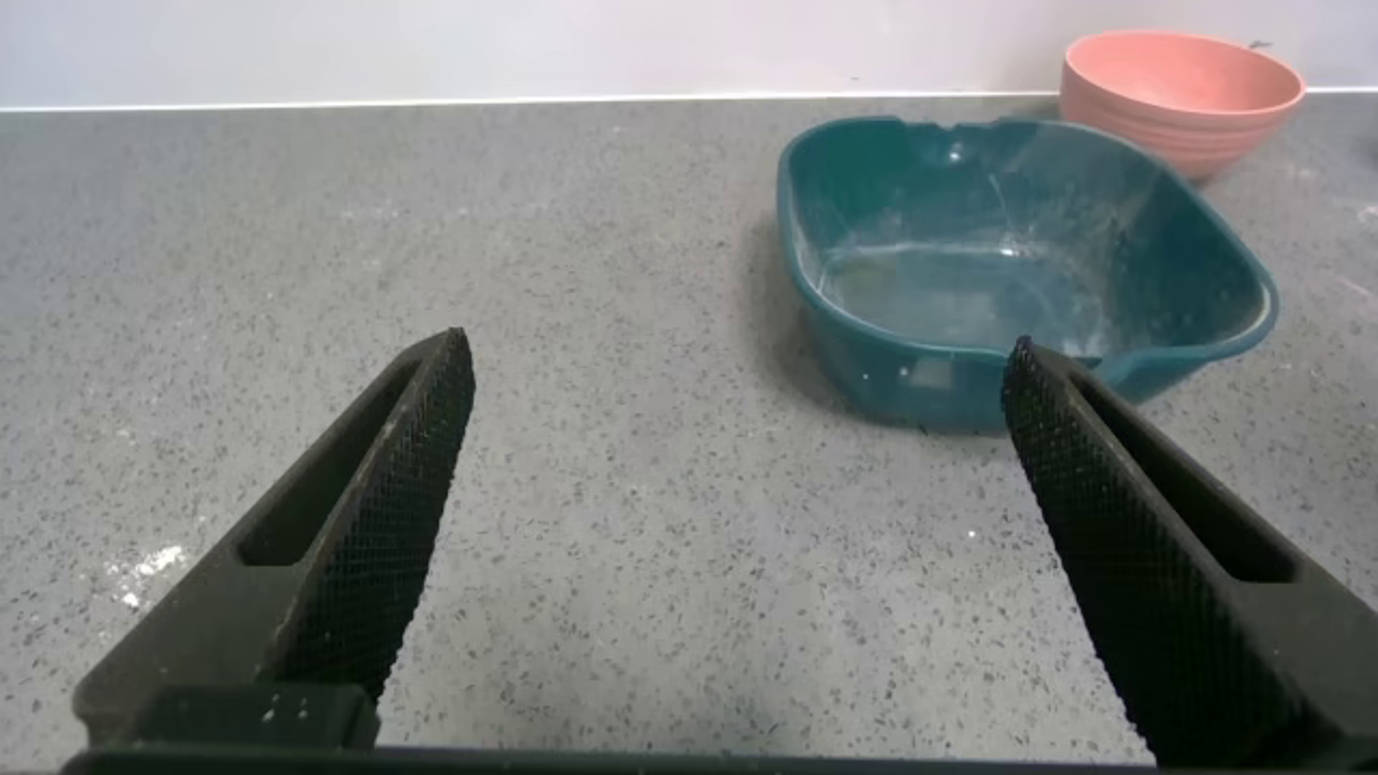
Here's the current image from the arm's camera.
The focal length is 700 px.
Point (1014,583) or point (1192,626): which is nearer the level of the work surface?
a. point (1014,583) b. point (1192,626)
a. point (1014,583)
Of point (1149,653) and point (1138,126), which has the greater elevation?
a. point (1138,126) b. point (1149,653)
b. point (1149,653)
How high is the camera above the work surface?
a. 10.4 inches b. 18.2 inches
a. 10.4 inches
